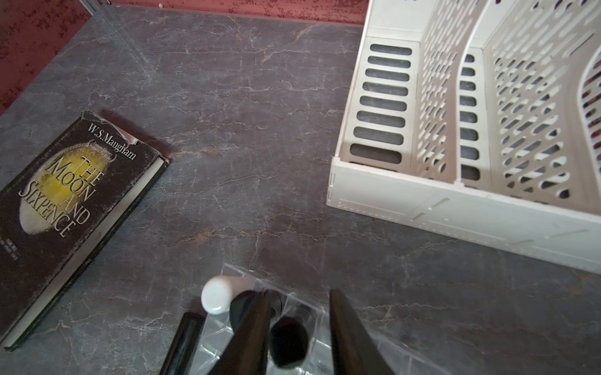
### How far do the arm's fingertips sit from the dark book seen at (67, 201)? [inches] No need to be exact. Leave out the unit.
12

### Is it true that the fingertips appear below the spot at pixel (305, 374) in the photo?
no

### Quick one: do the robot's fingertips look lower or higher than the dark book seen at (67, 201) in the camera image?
lower

